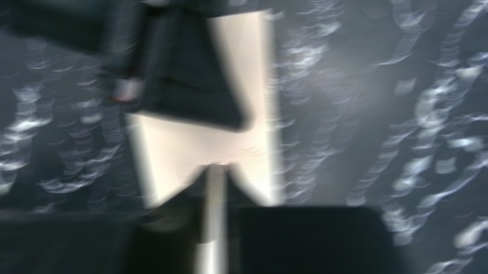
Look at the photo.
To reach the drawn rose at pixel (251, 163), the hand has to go right.
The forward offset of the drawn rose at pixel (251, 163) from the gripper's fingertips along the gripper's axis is 3.7 cm.
